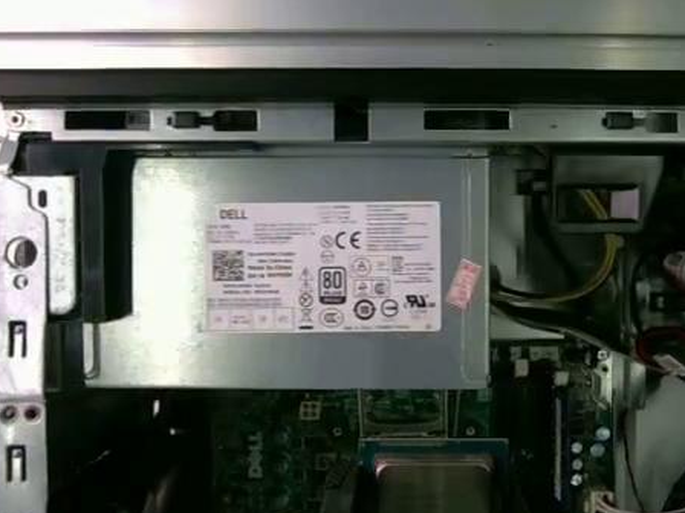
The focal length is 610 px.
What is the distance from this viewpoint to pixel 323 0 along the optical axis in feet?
1.166

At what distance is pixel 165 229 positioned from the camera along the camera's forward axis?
0.203 m

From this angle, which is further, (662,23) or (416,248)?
(662,23)

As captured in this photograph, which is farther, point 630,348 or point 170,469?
point 630,348

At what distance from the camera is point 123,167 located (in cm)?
20.2

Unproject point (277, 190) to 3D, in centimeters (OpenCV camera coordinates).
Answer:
(-2.1, -2.2, 20.0)

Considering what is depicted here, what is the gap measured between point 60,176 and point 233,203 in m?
0.052

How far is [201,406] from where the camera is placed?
12.56 inches

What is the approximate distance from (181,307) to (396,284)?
2.80 inches

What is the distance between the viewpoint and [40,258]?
0.194 m

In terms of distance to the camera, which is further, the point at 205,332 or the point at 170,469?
the point at 170,469

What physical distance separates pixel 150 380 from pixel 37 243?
5.6cm

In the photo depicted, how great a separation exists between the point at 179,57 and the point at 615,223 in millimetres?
273

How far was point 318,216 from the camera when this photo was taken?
0.653 feet

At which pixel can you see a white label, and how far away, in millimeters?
(311,269), 200 millimeters

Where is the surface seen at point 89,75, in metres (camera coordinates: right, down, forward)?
(-0.076, -0.055, 0.189)

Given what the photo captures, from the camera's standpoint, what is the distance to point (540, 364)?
33.1 cm

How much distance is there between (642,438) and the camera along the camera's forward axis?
1.113 ft
